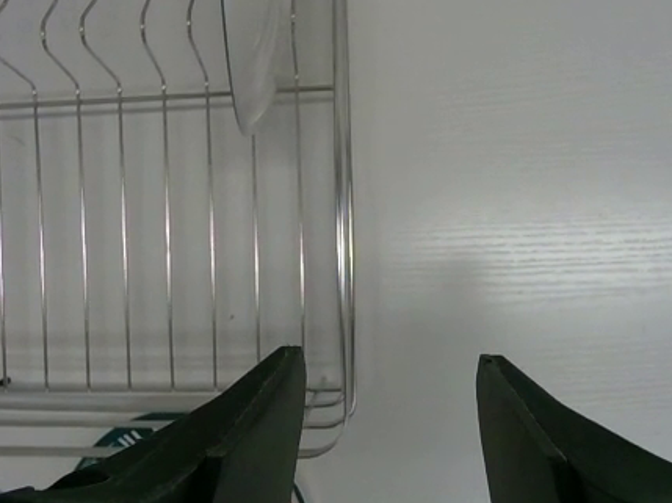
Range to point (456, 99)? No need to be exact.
About 41 centimeters.

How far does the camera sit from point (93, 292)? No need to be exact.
That's 45 centimeters.

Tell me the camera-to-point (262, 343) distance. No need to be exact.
It's roughly 43 centimeters from the lens.

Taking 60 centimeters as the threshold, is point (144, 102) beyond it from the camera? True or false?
False

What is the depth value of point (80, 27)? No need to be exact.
Somewhere near 45 centimeters.

